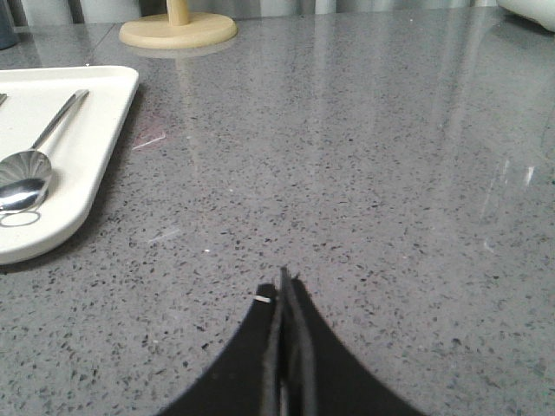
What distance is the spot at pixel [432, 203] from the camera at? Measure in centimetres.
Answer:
Around 23.9 centimetres.
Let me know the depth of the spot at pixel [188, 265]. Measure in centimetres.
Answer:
The depth is 20.1 centimetres.
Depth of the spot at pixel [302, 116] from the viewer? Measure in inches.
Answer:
That's 13.4 inches.
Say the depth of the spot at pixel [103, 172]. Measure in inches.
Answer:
Roughly 10.0 inches.
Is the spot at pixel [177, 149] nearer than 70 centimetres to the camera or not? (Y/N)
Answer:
Y
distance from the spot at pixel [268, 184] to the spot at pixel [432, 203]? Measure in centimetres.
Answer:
I'd say 9.4 centimetres.
